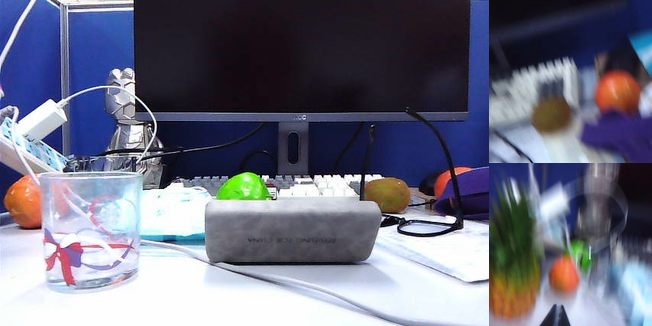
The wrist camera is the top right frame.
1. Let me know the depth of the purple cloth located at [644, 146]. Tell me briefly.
Close to 31.0 cm.
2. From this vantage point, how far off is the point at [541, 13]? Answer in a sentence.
That's 42.8 cm.
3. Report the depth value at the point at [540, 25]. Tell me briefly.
44.0 cm or so.
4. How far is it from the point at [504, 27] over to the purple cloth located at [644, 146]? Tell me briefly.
Somewhere around 30.0 cm.
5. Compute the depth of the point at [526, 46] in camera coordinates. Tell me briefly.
Around 59.5 cm.
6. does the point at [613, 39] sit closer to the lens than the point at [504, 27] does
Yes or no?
No.
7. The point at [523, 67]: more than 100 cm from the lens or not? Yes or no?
No.
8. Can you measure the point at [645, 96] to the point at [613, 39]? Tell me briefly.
Looks like 24.6 cm.
